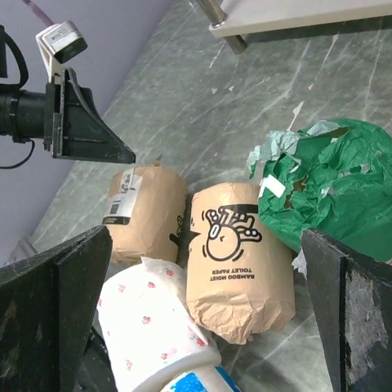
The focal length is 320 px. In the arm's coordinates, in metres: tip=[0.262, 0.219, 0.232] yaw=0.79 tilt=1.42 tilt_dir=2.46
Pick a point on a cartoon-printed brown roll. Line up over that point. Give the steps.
Cartoon-printed brown roll: at (237, 254)
Going straight down, the gripper lands at: (343, 303)
Offset right in the picture ~ -0.061 m
Offset up in the picture ~ 0.035 m
Picture right, in the arm's axes = (cos(yaw), sin(yaw)) = (cos(0.79), sin(0.79)) = (0.704, 0.710)
Picture up, in the arm's axes = (-sin(yaw), cos(yaw)) = (-0.710, 0.704)
Move = offset right * picture right + offset up * picture up = -0.061 * (0.704, 0.710) + 0.035 * (-0.710, 0.704) = (-0.068, -0.019) m
Target = tip + move = (0.262, 0.219) + (-0.068, -0.019) = (0.194, 0.200) m
Distance to move = sqrt((-0.068)**2 + (-0.019)**2) = 0.071 m
Lined up already (within 0.02 m)? 0.071 >= 0.02, so no
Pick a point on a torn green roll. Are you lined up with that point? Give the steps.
Torn green roll: at (342, 187)
Going straight down, the gripper lands at: (343, 303)
Offset right in the picture ~ 0.048 m
Offset up in the picture ~ 0.042 m
Picture right, in the arm's axes = (cos(yaw), sin(yaw)) = (cos(0.79), sin(0.79)) = (0.704, 0.710)
Picture up, in the arm's axes = (-sin(yaw), cos(yaw)) = (-0.710, 0.704)
Move = offset right * picture right + offset up * picture up = 0.048 * (0.704, 0.710) + 0.042 * (-0.710, 0.704) = (0.004, 0.064) m
Target = tip + move = (0.262, 0.219) + (0.004, 0.064) = (0.266, 0.283) m
Distance to move = sqrt(0.004**2 + 0.064**2) = 0.064 m
Lined up (within 0.02 m)? 0.064 >= 0.02, so no
